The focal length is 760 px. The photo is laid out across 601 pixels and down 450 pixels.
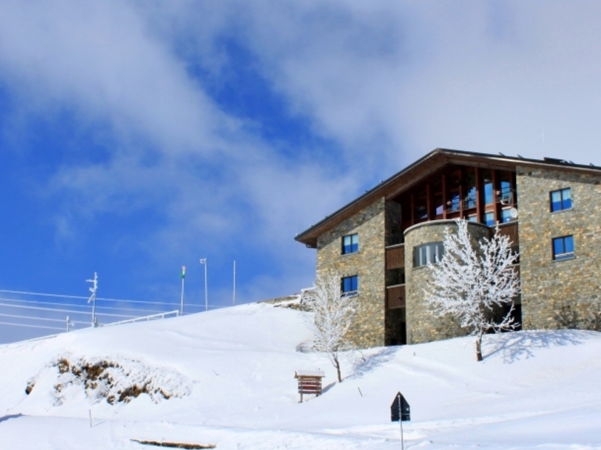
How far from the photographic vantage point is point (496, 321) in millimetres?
37410

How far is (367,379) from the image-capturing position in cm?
3349

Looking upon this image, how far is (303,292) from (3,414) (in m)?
18.8

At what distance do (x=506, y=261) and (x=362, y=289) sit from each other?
366 inches

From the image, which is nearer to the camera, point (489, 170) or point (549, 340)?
point (549, 340)

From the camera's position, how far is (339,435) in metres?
21.8

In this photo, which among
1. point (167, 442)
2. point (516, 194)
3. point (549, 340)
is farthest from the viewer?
point (516, 194)

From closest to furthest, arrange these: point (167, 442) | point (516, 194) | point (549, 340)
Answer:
point (167, 442) < point (549, 340) < point (516, 194)

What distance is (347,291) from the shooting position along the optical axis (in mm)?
43362

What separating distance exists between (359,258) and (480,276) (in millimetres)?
9660

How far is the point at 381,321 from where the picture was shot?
41092 mm

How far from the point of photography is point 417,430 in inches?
857

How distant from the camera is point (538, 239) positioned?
3715cm

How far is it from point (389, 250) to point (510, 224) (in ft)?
22.9

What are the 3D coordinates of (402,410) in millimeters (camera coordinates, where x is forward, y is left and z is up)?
(19353, -2595, -4703)

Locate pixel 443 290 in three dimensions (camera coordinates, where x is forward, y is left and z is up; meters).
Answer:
(36.72, -6.87, -3.16)

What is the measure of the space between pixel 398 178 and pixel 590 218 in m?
10.8

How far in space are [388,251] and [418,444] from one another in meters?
24.7

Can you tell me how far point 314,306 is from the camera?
40125mm

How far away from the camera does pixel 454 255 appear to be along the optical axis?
1482 inches

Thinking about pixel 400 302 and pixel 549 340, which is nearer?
pixel 549 340

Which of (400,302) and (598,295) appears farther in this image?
(400,302)

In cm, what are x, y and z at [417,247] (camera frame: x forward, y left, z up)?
(3967, -607, -115)
